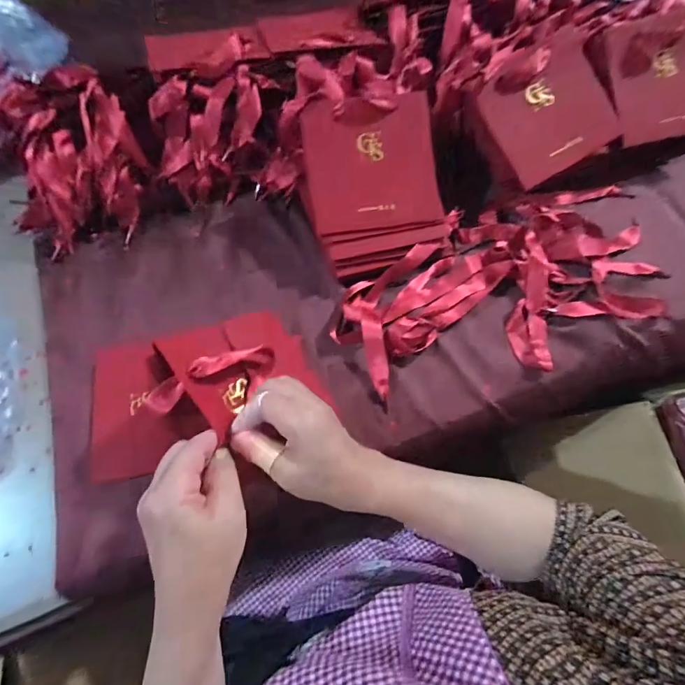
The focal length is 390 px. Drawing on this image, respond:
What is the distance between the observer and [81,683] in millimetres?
427

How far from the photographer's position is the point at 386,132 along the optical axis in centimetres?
43.1

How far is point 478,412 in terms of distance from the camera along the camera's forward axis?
1.323 ft

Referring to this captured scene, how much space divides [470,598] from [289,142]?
1.531 feet

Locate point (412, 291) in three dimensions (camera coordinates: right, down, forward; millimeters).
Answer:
(78, -58, 442)

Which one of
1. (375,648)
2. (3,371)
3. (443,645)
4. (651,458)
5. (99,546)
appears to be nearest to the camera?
(443,645)

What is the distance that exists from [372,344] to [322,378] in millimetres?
64

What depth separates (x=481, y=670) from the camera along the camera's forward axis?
0.222 meters

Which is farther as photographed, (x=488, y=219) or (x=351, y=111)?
(x=488, y=219)

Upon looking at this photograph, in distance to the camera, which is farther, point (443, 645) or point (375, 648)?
point (375, 648)

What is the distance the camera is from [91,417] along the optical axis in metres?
0.399

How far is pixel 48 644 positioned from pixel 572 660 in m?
0.510

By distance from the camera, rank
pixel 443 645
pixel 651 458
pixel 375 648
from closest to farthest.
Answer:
pixel 443 645 → pixel 375 648 → pixel 651 458

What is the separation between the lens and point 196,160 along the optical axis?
18.56 inches

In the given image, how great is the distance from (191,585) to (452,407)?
27.7cm

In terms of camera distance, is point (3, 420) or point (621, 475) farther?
point (621, 475)

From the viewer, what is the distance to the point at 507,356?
0.419m

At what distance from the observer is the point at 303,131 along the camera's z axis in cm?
42.6

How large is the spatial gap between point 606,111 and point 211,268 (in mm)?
510

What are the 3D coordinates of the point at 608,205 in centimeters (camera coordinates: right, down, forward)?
(34.6, -17.8, 51.1)

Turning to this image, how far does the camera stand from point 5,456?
1.289ft

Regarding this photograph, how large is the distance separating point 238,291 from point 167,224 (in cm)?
14.1

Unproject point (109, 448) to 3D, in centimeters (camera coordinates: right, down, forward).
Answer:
(-23.4, 10.6, 39.4)
